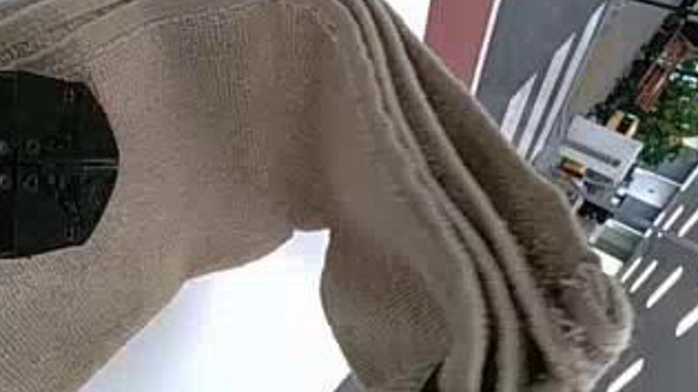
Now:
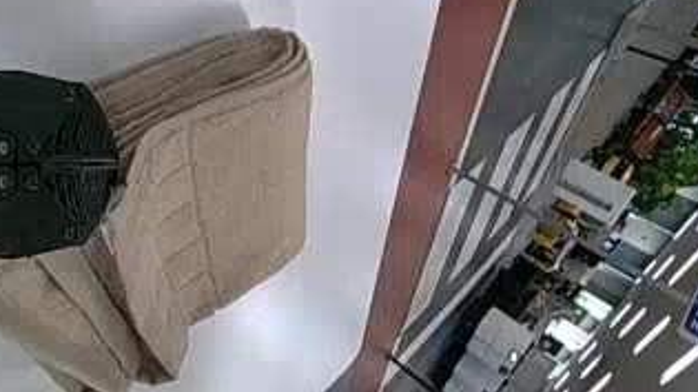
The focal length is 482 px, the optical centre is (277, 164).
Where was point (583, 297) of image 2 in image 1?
[595, 254]
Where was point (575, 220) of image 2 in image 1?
[581, 178]
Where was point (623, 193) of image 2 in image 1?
[630, 148]
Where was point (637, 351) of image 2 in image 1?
[649, 304]
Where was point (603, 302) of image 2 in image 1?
[613, 257]
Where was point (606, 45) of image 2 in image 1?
out of view
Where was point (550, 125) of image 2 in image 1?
[553, 84]
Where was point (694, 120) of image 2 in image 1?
out of view
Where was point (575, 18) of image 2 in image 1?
out of view
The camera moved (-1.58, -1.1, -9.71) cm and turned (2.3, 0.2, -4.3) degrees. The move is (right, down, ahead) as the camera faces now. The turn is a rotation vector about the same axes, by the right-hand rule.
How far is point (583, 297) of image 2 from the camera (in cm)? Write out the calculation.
Same point in image 1: (595, 254)
Lens distortion: small
With the camera's turn undone = (595, 254) rotated by (-2.3, -0.2, 4.3) degrees = (587, 298)
Parallax in x = 587 − 583 = 4 px, too small to triangulate
Estimated depth ≈ 942.3 cm
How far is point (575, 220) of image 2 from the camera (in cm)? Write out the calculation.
Same point in image 1: (581, 178)
Lens distortion: small
With the camera's turn undone = (581, 178) rotated by (-2.3, -0.2, 4.3) degrees = (577, 220)
Parallax in x = 577 − 575 = 2 px, too small to triangulate
Estimated depth ≈ 762.1 cm
